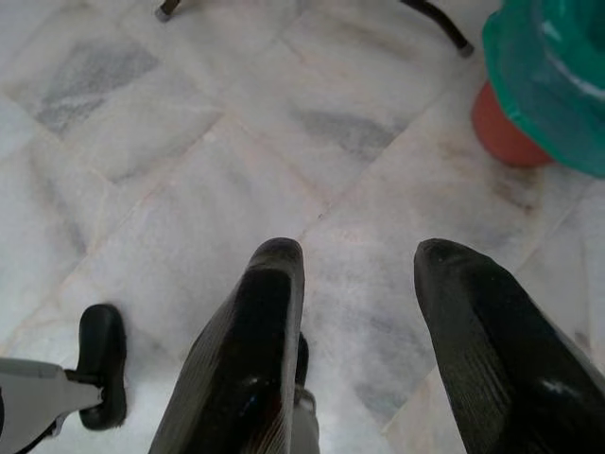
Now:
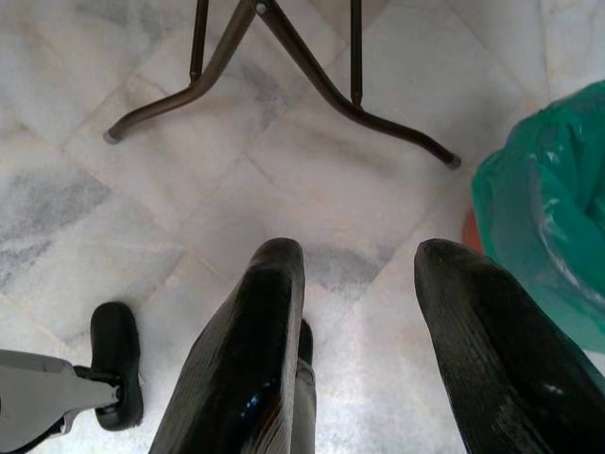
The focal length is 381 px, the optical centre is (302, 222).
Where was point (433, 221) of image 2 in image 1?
[446, 101]
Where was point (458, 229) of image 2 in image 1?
[468, 108]
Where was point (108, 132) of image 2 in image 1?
[159, 8]
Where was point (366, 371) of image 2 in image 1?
[378, 221]
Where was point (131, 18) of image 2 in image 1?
out of view
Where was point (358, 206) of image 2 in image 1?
[378, 84]
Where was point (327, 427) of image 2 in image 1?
[341, 266]
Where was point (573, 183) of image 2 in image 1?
[570, 0]
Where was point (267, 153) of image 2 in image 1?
[299, 36]
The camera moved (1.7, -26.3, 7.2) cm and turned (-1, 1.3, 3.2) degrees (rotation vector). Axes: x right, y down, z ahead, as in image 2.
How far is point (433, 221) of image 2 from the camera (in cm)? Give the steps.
Match in image 1: (446, 101)
Lens distortion: small
Without the rotation = (446, 101) rotated by (1, -1.3, -3.2) degrees = (430, 87)
Disparity in y = 87 - 221 = -134 px
Pixels from centre = 87 - 222 = -135 px
Depth = (focal length · move down - pixels from centre · move ahead) / disparity = (381 · (-26.3) - (-135) · 7.2) / (-134) = (-10020.3 - (-972)) / (-134) = -9048.3 / (-134) = 67.5 cm
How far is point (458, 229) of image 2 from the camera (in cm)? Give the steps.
Match in image 1: (468, 108)
Lens distortion: small
Without the rotation = (468, 108) rotated by (1, -1.3, -3.2) degrees = (452, 93)
Disparity in y = 93 - 229 = -136 px
Pixels from centre = 93 - 222 = -129 px
Depth = (focal length · move down - pixels from centre · move ahead) / disparity = (381 · (-26.3) - (-129) · 7.2) / (-136) = (-10020.3 - (-928.8)) / (-136) = -9091.5 / (-136) = 66.8 cm
